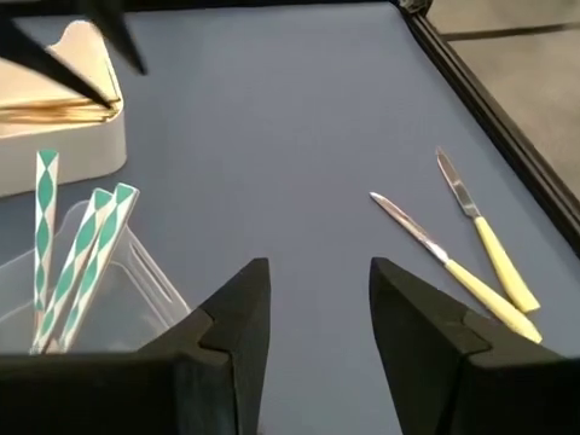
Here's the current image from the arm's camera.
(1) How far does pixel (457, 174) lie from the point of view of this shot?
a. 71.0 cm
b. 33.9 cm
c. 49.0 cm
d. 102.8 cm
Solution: c. 49.0 cm
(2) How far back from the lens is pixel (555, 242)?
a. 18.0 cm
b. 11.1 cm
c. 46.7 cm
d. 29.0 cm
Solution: c. 46.7 cm
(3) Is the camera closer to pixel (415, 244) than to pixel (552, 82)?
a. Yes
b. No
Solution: a. Yes
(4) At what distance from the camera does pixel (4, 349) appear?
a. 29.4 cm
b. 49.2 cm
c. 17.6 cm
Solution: a. 29.4 cm
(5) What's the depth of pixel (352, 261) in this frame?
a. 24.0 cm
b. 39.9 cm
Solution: b. 39.9 cm
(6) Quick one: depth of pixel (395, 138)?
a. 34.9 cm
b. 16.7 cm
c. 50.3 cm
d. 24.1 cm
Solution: c. 50.3 cm
